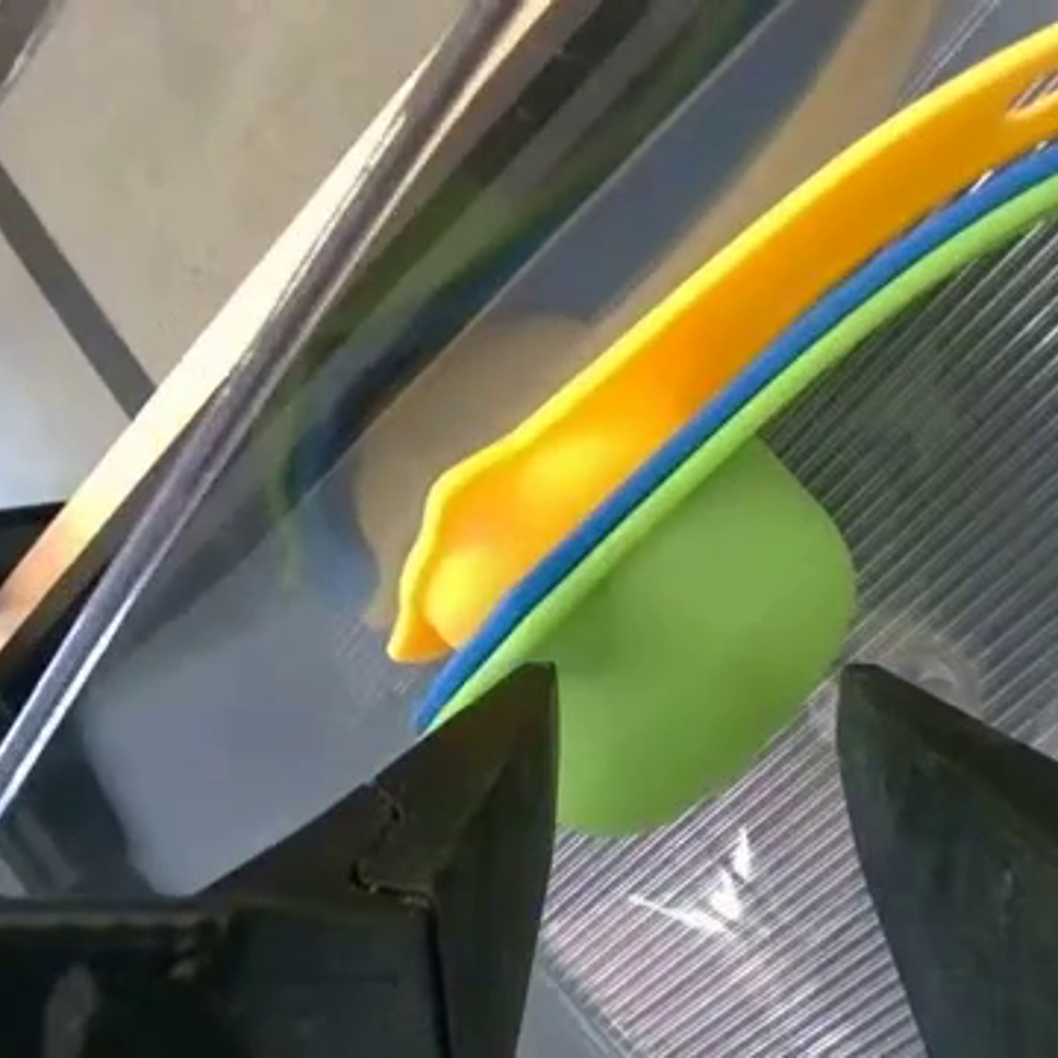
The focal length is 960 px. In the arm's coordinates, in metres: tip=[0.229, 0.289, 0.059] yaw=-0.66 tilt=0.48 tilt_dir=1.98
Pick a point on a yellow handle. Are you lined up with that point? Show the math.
Yellow handle: pixel (524, 489)
Spot straight below the gripper: (746, 668)
Offset right in the image ≈ -0.025 m
Offset up in the image ≈ 0.024 m
Image right, in the arm's axes = (cos(yaw), sin(yaw)) = (cos(-0.66), sin(-0.66)) = (0.790, -0.613)
Image up, in the arm's axes = (-sin(yaw), cos(yaw)) = (0.613, 0.790)
Move = offset right × image right + offset up × image up = -0.025 × (0.790, -0.613) + 0.024 × (0.613, 0.790) = (-0.005, 0.034) m
Goal = tip + move = (0.229, 0.289) + (-0.005, 0.034) = (0.224, 0.323) m
Length of the move = √((-0.005)² + 0.034²) = 0.034 m
Lined up (within 0.02 m)? 0.034 ≥ 0.02, so no
